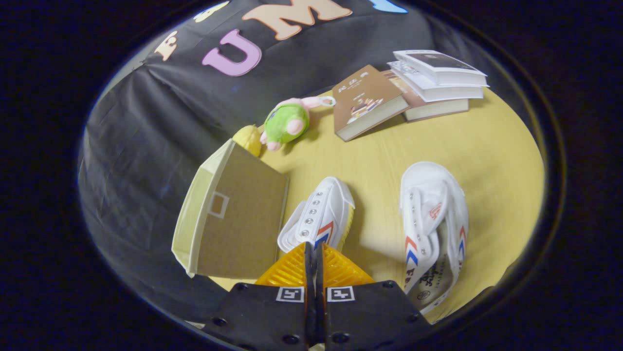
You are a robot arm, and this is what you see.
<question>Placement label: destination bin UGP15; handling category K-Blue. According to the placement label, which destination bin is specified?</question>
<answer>The specified destination bin is UGP15.</answer>
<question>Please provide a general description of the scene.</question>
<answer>A gripper with orange ribbed fingers is positioned over a yellowish surface holding a pair of white shoes, a box-like object, a green and pink plush toy, a small yellow item and several books. Dark fabric lies behind and beside the surface, with large coloured letters visible along the top. The wide-angle view is surrounded by a black border.</answer>
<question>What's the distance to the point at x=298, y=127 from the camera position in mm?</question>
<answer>365 millimetres</answer>
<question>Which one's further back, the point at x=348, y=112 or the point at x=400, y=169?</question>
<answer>the point at x=348, y=112</answer>
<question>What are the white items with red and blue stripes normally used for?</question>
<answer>They are normally worn on the feet to protect them while walking or exercising.</answer>
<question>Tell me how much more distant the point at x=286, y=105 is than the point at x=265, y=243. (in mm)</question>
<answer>100 millimetres</answer>
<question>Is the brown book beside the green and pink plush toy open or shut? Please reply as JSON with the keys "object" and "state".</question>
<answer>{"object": "brown book", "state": "shut"}</answer>
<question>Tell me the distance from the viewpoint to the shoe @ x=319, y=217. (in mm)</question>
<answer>171 millimetres</answer>
